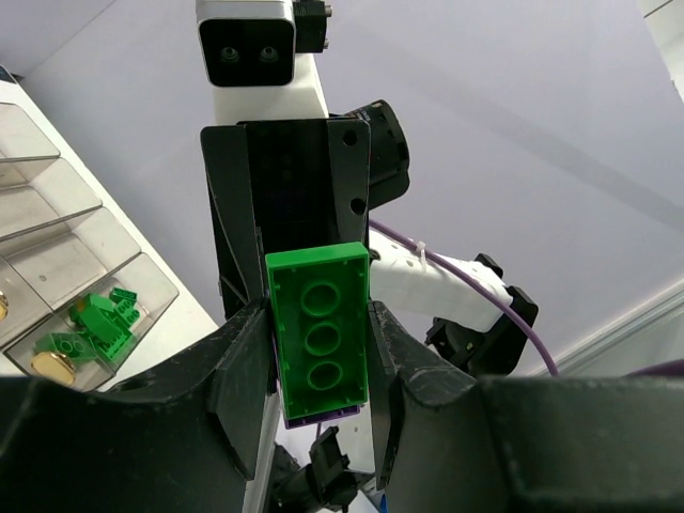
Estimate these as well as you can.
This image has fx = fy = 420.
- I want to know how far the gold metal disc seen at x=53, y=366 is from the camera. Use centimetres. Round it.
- 37 cm
